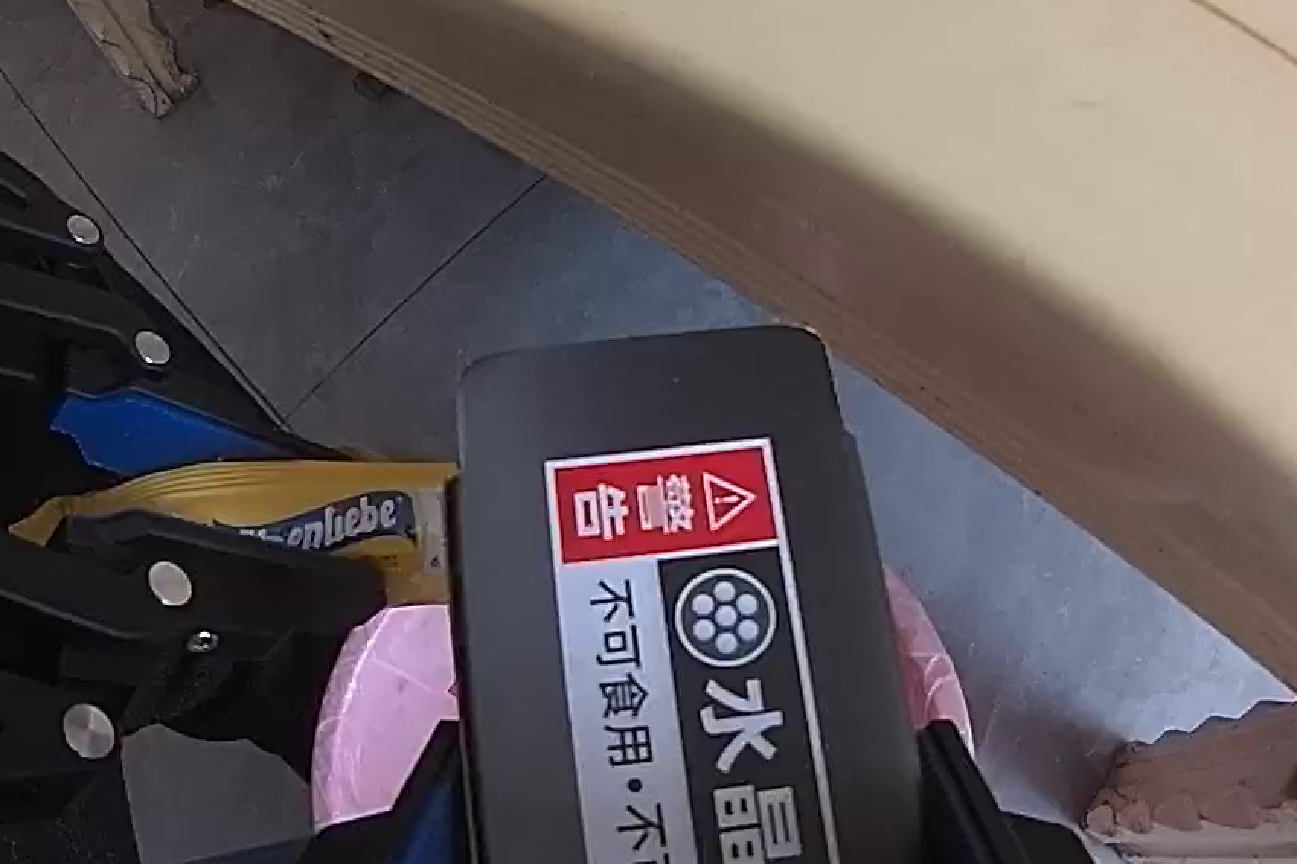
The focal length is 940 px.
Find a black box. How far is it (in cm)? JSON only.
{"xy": [692, 752], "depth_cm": 10.1}
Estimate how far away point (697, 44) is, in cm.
20.6
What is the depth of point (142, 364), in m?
0.13
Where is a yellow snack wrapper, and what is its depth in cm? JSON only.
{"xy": [380, 511], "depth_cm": 15.5}
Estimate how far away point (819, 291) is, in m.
0.23
